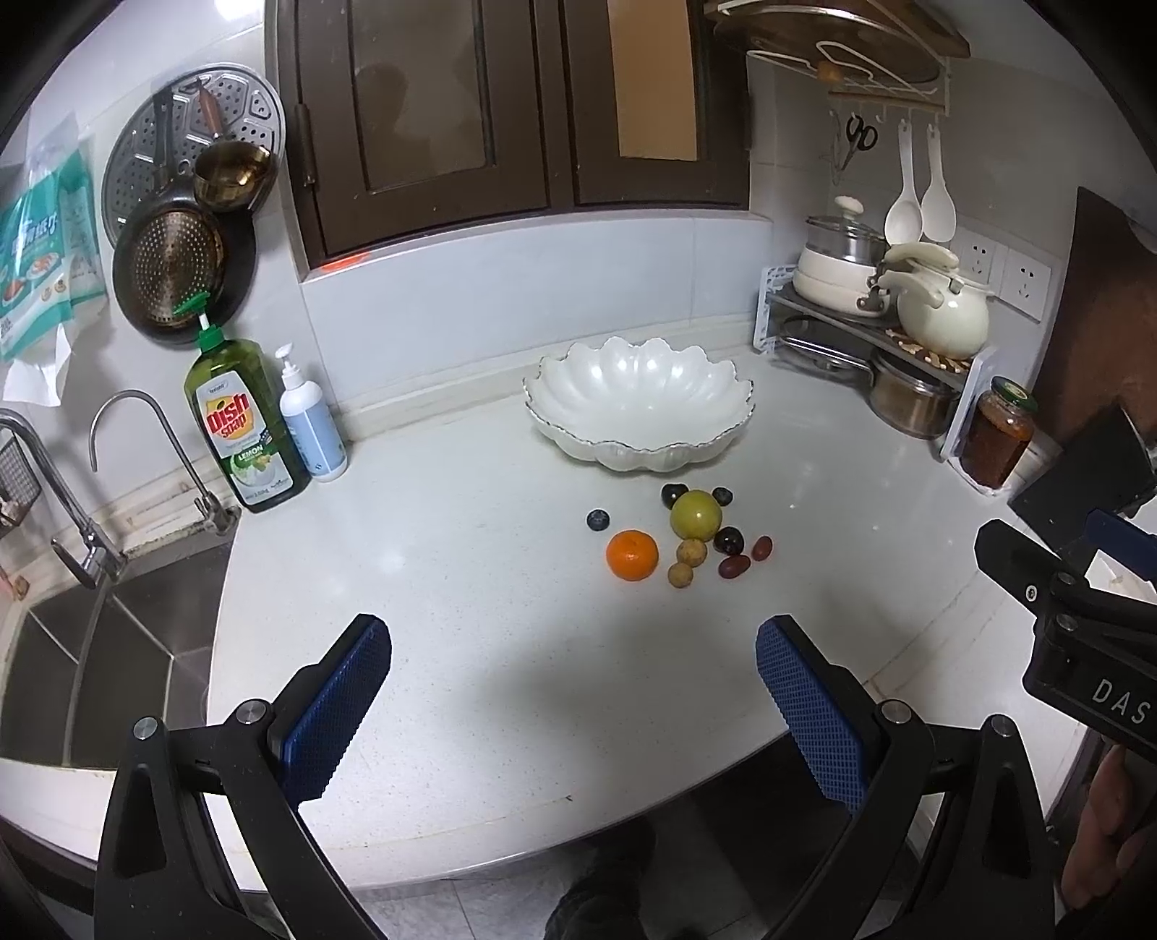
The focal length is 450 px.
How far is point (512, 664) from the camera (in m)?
0.334
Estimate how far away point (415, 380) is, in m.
0.605
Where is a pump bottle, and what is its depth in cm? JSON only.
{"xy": [310, 423], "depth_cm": 47.5}
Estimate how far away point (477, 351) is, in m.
0.618
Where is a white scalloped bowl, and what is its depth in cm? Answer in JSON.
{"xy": [640, 434], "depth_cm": 55.3}
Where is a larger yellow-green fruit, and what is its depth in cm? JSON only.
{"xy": [696, 514], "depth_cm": 39.5}
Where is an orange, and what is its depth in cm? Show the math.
Location: (633, 554)
Endpoints: (605, 555), (659, 555)
Apparent size = 659 - 605 = 54 px
Real size ~ 4.7 cm
Distance = focal length * real size / apparent size = 450 * 4.7 / 54 = 39.2 cm
